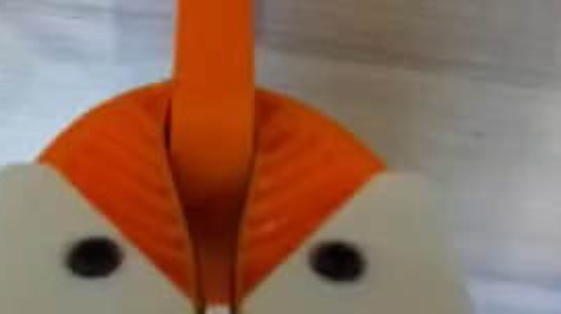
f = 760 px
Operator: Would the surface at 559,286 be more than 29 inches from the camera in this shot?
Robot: no
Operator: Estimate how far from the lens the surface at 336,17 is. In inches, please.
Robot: About 9.3 inches.
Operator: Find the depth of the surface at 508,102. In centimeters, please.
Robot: Around 26.4 centimeters.
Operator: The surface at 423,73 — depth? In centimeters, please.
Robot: About 25.4 centimeters from the camera.
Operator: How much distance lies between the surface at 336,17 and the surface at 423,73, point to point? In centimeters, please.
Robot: The distance is about 3.7 centimeters.
